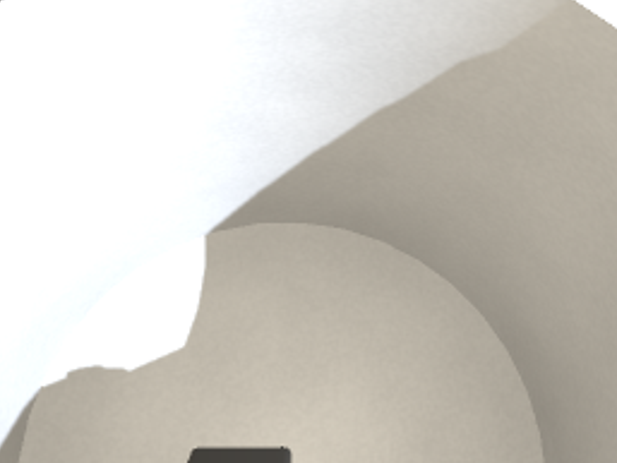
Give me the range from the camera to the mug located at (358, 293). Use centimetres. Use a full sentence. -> The mug located at (358, 293) has a depth from the camera of 16.5 centimetres.
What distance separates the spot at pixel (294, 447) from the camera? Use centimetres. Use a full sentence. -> The spot at pixel (294, 447) appears at a camera distance of 15.7 centimetres.
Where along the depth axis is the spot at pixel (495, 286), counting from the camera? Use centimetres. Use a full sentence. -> The range from the camera to the spot at pixel (495, 286) is 15.4 centimetres.
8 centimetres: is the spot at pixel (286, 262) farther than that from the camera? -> yes
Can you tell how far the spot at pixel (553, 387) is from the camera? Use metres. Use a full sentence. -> From the lens, the spot at pixel (553, 387) is about 0.150 metres away.
